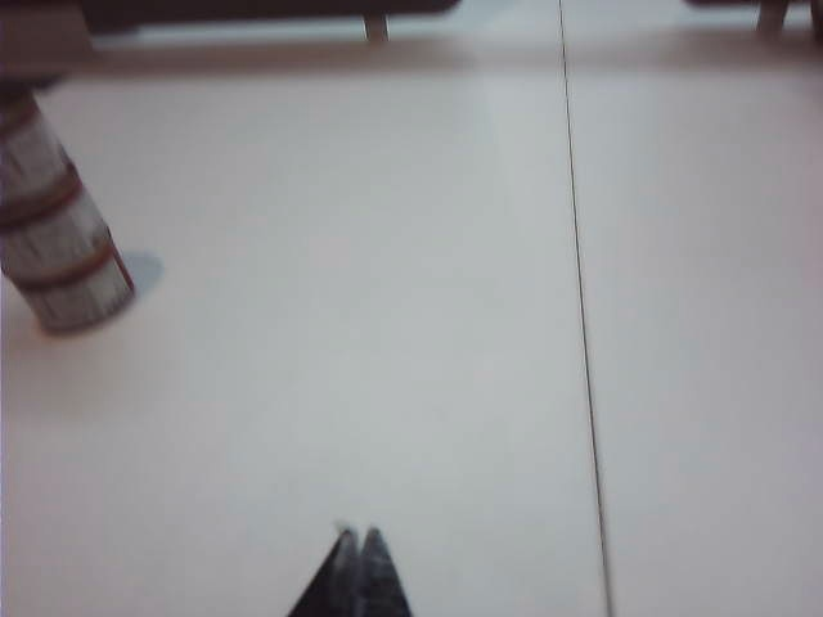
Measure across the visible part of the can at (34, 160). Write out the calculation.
Real size ≈ 4.3 cm
Edges: (34, 99), (34, 196)
Apparent size = 196 − 99 = 97 px
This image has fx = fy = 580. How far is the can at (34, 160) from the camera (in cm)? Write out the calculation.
Distance = focal length × real size ÷ apparent size = 580 × 4.3 ÷ 97 = 25.7 cm
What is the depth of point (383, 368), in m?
0.276
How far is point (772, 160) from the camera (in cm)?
39.6
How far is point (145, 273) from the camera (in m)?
0.349
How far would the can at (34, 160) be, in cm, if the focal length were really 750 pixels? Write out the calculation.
Distance = focal length × real size ÷ apparent size = 750 × 4.3 ÷ 97 = 33.2 cm
